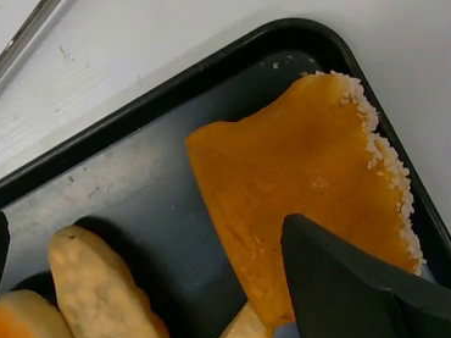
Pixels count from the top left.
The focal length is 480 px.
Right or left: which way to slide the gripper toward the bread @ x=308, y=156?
Right
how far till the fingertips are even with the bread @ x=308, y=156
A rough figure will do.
5 centimetres
